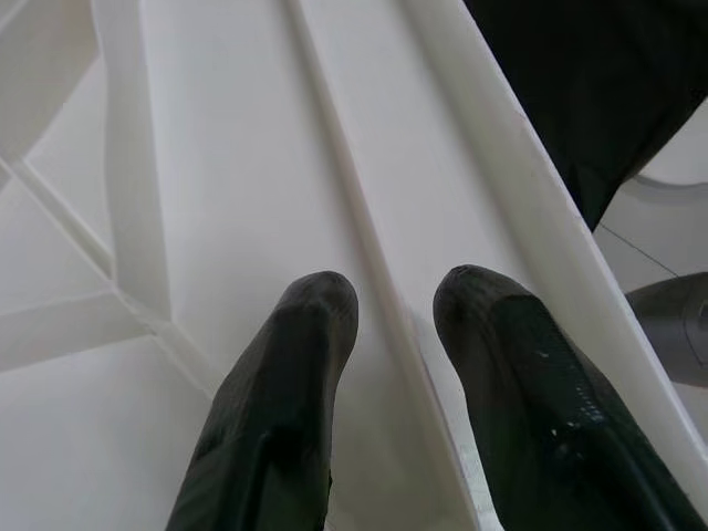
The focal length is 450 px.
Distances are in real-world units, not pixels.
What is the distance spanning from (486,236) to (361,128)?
55mm

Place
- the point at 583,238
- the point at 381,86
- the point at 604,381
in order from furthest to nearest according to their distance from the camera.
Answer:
the point at 381,86 > the point at 583,238 > the point at 604,381

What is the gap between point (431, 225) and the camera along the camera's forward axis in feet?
0.477

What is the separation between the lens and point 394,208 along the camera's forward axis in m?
0.149

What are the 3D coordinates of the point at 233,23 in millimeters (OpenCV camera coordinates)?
(-50, -96, 179)

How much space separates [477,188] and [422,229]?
0.080 ft

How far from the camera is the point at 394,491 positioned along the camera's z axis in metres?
0.107

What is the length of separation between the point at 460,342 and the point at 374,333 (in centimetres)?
4.1

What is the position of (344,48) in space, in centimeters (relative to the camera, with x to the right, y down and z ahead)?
(-0.5, -8.1, 16.9)

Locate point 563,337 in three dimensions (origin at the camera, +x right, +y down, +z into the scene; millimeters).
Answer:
(30, 11, 66)

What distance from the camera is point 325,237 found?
145 mm

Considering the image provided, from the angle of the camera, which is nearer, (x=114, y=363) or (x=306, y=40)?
(x=114, y=363)

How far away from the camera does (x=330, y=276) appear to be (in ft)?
0.307

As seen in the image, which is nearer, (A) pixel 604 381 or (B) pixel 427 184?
(A) pixel 604 381

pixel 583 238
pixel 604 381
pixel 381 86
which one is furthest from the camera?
pixel 381 86

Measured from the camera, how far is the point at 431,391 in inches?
4.44

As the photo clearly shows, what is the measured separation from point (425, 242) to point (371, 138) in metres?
0.041

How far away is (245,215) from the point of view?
0.150 m

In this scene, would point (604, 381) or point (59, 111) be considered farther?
point (59, 111)

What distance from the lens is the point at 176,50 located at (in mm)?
177

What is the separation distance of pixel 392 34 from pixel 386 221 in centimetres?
7.7

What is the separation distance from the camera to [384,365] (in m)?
0.117
